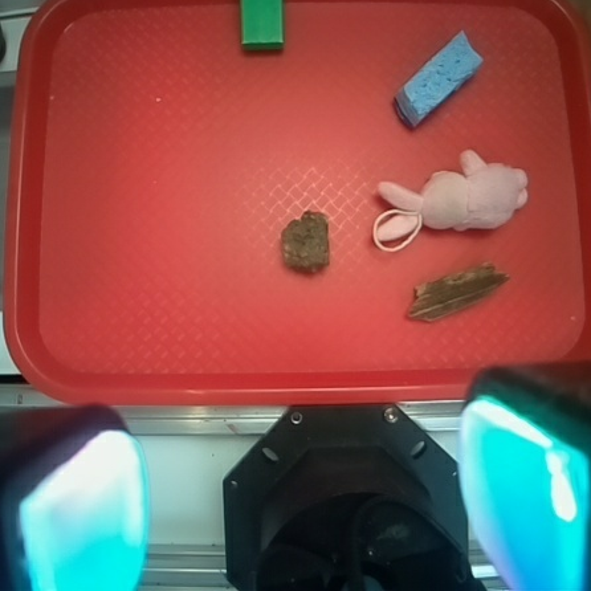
Prompt: Is the sponge at pixel (437,78) skinnier than 10 mm? Answer yes or no.
Response: No.

Prompt: Which way, left or right, should the block at pixel (259,1) be dragged across the image to reach the sponge at pixel (437,78)?
Response: Right.

Prompt: On the image's horizontal axis, does the chip at pixel (457,290) fall left or right of the block at pixel (259,1)?
Response: Right.

Prompt: Looking at this image, is the chip at pixel (457,290) too wide for a gripper whose fingers open to 60 mm? Answer yes or no.
Response: No.

Prompt: Imagine someone sliding the toy at pixel (460,200) over to the block at pixel (259,1). Right or left, in the image?
Response: Left.

Prompt: When the chip at pixel (457,290) is moved to the block at pixel (259,1), is the motion up or down in the image?
Response: Up.

